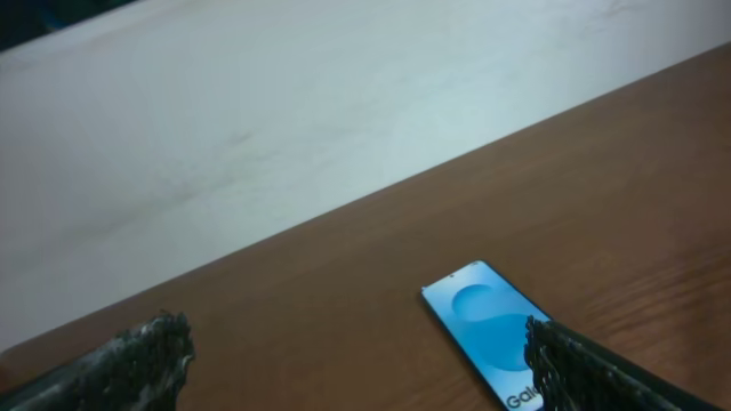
- Work out how much farther the point at (63, 306) lies from the camera than the point at (666, 250) does. Answer in cm.
- About 27.6 cm.
- the point at (396, 391) further from lens than the point at (32, 107)
- No.
- Is the point at (146, 385) more remote from the camera than the point at (508, 287)?
- No.
- distance from camera to the point at (331, 360) (cm)?
- About 35.5 cm.
- how far away is the point at (146, 385) from the point at (331, 360)
Answer in cm.
- About 29.5 cm.
- How far off is the point at (508, 287) from the point at (666, 250) (cm)?
- About 14.2 cm.
